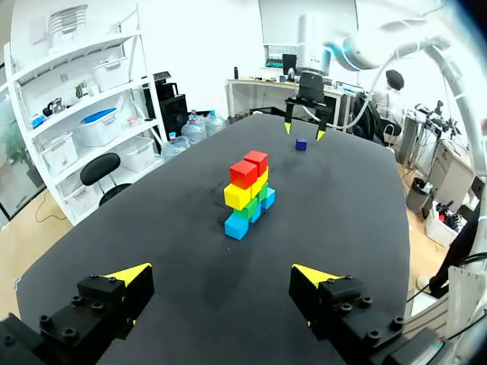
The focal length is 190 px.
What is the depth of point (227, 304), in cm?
23.7
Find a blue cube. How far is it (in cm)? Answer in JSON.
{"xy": [235, 225], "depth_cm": 31.2}
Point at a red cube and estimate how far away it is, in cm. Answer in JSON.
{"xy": [243, 173], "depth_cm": 27.3}
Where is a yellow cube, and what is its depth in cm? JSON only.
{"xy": [237, 197], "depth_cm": 28.3}
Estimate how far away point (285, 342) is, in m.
0.183
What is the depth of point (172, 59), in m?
1.838
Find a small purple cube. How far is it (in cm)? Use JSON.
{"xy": [301, 143], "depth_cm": 53.7}
